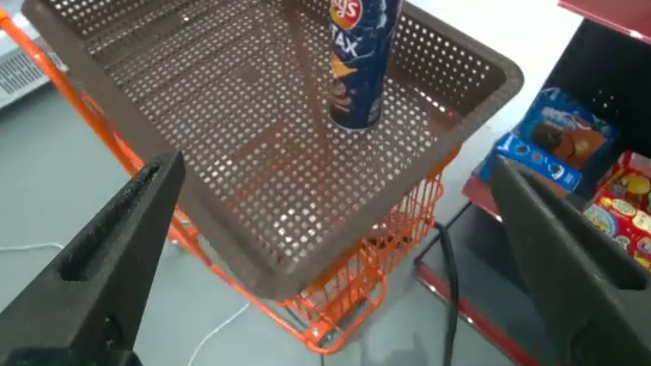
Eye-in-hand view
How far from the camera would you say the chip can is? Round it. Roughly 14 inches from the viewpoint.
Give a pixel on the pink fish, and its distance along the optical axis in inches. I'd need a view that shows the pink fish, and this one doesn't.
